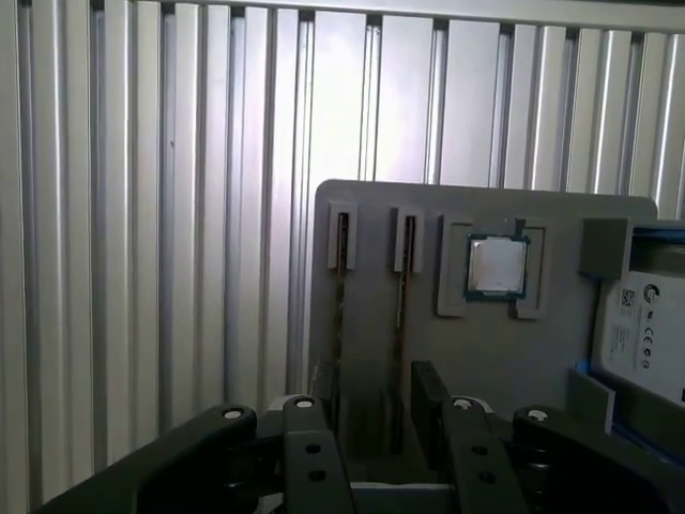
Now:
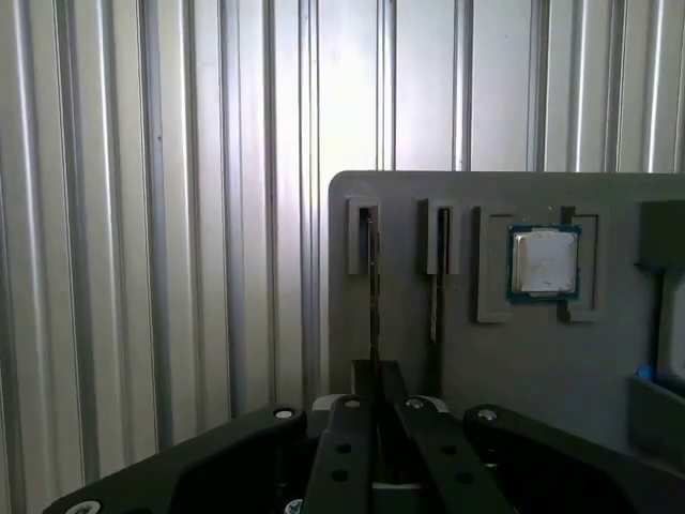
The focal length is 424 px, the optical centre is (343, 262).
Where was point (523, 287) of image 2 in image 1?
[478, 286]
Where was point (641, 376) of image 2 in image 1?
[579, 369]
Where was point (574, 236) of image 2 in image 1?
[523, 245]
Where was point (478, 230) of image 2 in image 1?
[442, 236]
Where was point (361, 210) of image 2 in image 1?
[340, 214]
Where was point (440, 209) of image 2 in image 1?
[407, 216]
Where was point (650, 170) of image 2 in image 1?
[595, 191]
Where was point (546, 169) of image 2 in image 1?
[505, 186]
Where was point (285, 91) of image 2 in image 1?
[282, 108]
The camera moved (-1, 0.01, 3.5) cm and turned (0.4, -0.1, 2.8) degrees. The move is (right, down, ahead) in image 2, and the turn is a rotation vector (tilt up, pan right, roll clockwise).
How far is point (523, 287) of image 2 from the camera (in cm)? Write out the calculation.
Same point in image 1: (478, 286)
Lens distortion: small
With the camera's turn undone = (478, 286) rotated by (-0.4, 0.1, -2.8) degrees = (480, 282)
Shift in x = 480 − 523 = -43 px
Pixels from centre = 480 − 343 = 137 px
Depth = (focal length × move right − pixels from centre × move ahead) ÷ shift = (424 × (-1) − 137 × 3.5) ÷ (-43) = (-424 − 479.5) ÷ (-43) = -903.5 ÷ (-43) = 21.0 cm
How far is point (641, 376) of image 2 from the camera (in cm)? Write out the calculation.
Same point in image 1: (579, 369)
Lens distortion: small
With the camera's turn undone = (579, 369) rotated by (-0.4, 0.1, -2.8) degrees = (585, 361)
Shift in x = 585 − 641 = -56 px
Pixels from centre = 585 − 343 = 242 px
Depth = (focal length × move right − pixels from centre × move ahead) ÷ shift = (424 × (-1) − 242 × 3.5) ÷ (-56) = (-424 − 847) ÷ (-56) = -1271 ÷ (-56) = 22.7 cm
